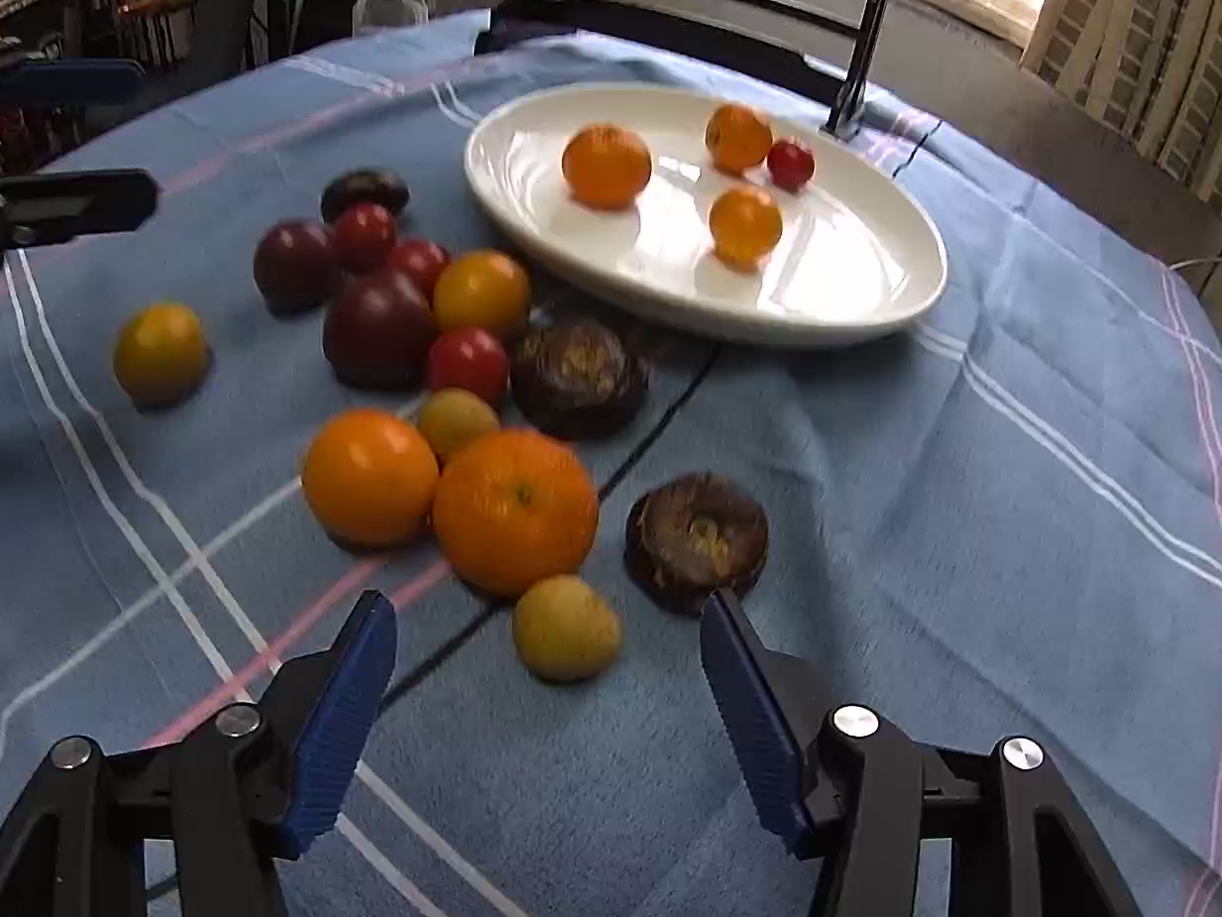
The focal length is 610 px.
(1) If you read the image row by row starting at the bottom edge, which of the big orange at (x=516, y=503) or the smaller orange at (x=605, y=162) comes up first?
1) the smaller orange 2) the big orange
Solution: 2
(2) Facing the same way as the lens, would the white plate at (x=857, y=265) be off to your left or right?
1) left 2) right
Solution: 2
(3) Under the convention that brightness falls off with distance from the lens in a depth image, which object shows up more brightly, the smaller orange at (x=605, y=162) or the big orange at (x=516, y=503)?
1) the big orange 2) the smaller orange
Solution: 1
